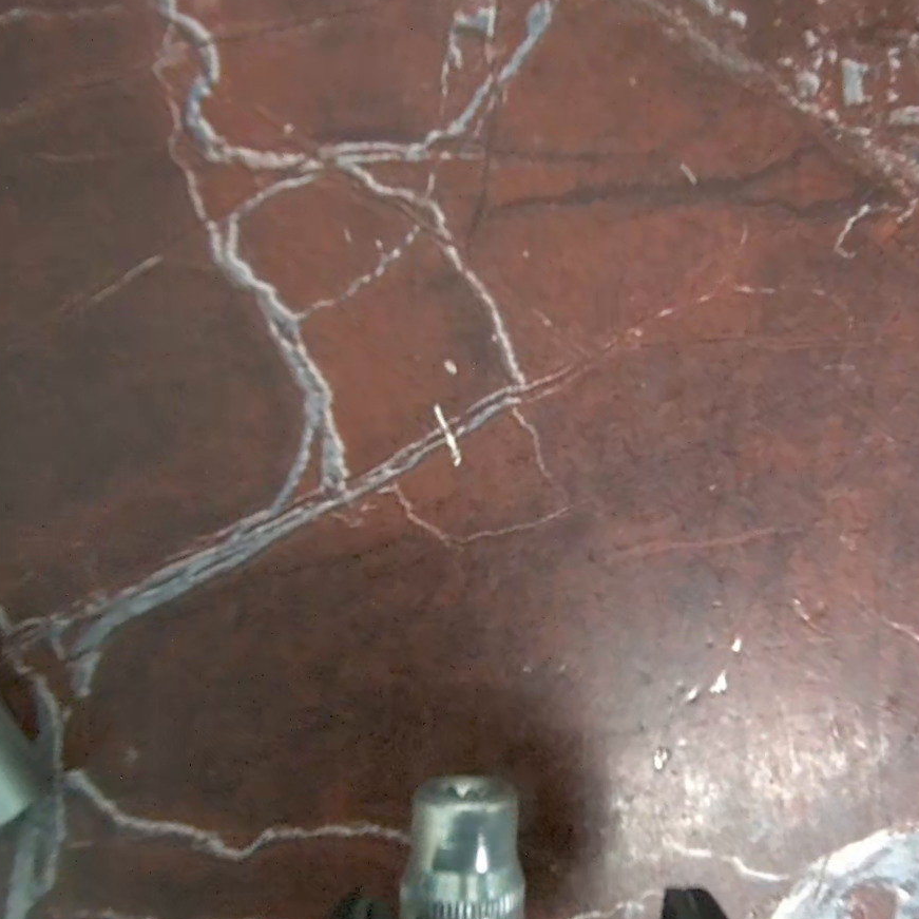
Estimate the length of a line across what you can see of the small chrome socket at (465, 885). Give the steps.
Real size ≈ 1.8 cm
Edges: (399, 885), (524, 885)
Apparent size = 524 - 399 = 125 px
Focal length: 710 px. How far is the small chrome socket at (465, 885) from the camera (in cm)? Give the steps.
Depth = focal length · real size / apparent size = 710 · 1.8 / 125 = 10.2 cm
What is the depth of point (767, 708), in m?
0.121
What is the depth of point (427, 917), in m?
0.099
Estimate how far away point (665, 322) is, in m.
0.118
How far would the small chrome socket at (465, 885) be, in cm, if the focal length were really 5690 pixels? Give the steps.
Depth = focal length · real size / apparent size = 5690 · 1.8 / 125 = 81.9 cm
